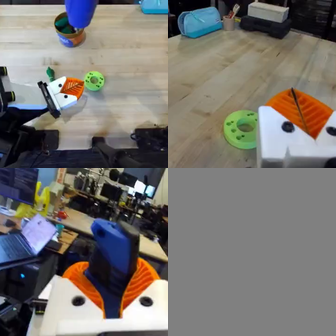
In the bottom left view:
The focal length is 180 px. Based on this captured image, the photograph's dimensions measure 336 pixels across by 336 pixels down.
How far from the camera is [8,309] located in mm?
502

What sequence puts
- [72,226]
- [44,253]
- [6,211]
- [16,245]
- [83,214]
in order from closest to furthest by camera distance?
[16,245] → [44,253] → [6,211] → [72,226] → [83,214]

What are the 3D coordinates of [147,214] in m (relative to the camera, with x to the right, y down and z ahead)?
(2.382, -1.413, 6.628)

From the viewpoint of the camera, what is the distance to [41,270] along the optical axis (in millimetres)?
1651

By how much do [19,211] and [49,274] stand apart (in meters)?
0.723

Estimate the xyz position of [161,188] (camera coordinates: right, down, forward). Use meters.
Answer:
(2.869, -2.350, 6.427)

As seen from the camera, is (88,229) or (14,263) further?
(88,229)

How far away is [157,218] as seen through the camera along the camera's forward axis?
5.741 m

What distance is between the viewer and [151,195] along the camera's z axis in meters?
6.444

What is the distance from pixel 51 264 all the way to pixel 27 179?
0.872 metres

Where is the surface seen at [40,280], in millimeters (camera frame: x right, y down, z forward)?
(-382, 251, 1677)

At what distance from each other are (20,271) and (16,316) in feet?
3.824

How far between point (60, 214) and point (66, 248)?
0.906 m

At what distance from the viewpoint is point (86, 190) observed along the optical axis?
485.7 centimetres

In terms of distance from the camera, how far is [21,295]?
5.389 feet

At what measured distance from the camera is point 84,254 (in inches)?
118.98

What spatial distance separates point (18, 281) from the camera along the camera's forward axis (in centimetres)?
153.2

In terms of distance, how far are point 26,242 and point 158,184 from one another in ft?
20.757

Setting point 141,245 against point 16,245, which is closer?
point 16,245

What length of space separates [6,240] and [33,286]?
1.721 ft

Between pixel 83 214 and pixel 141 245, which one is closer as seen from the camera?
pixel 141 245

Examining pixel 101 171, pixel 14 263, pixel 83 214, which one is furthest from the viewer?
pixel 101 171

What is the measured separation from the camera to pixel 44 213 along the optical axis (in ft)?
6.937
